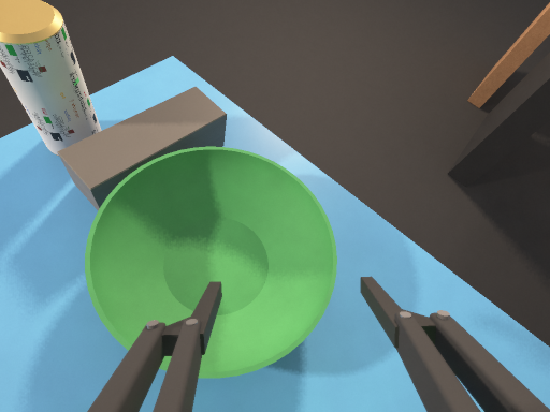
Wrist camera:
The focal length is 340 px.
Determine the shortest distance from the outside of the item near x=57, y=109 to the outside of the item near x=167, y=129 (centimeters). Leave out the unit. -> 2.2
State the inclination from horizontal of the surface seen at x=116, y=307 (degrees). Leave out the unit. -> 53
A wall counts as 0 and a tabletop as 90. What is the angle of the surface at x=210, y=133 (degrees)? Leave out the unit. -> 0
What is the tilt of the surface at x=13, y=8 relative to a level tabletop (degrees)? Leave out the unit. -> 0
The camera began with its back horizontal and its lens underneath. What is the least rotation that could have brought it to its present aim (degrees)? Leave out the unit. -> 33
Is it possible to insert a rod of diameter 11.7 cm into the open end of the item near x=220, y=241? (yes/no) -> Yes
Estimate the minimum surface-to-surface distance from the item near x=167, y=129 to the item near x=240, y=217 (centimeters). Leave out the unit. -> 0.5
